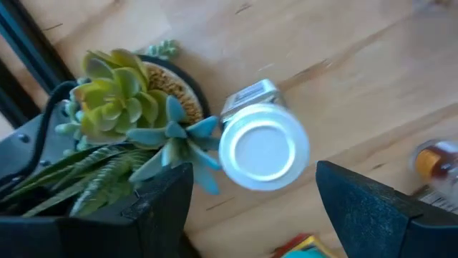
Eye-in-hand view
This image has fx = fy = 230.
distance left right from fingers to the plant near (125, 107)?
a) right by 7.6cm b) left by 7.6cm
b
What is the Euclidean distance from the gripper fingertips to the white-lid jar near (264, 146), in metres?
0.014m
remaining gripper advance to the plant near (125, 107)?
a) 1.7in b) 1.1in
a
